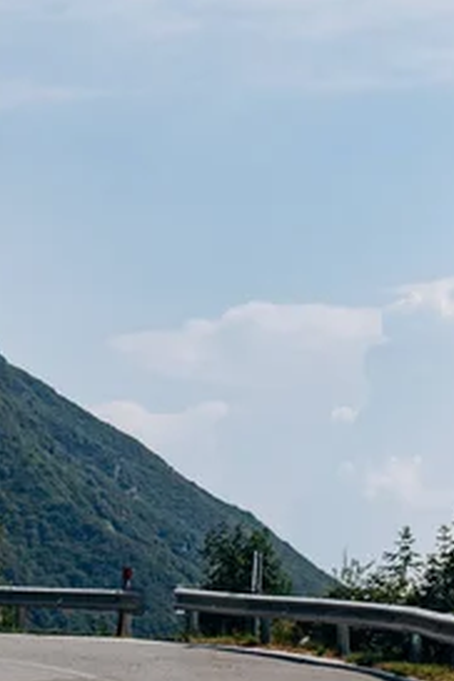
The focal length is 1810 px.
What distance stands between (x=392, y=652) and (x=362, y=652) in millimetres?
825

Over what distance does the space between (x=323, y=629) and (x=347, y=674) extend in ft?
30.0

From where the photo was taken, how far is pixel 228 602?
32.8 metres

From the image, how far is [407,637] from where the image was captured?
2923 centimetres

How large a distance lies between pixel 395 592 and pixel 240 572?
63.4 ft

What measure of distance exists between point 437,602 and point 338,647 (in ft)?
7.94

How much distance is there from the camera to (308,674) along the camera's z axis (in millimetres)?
24171

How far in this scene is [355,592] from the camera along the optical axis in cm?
3480

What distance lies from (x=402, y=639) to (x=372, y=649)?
61 cm

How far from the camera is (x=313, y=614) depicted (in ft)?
96.5

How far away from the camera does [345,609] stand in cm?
2839

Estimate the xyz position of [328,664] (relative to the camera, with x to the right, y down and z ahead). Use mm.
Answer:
(1473, 4744, 26636)

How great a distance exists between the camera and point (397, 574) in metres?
33.8

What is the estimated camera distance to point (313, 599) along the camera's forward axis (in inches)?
1185

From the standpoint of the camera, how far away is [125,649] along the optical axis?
29.8 meters

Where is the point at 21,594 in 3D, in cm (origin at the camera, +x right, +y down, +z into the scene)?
(-429, 531, 3766)

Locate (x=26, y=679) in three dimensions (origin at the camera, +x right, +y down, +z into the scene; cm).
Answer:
(-262, 442, 2353)

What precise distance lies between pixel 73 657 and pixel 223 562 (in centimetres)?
2555
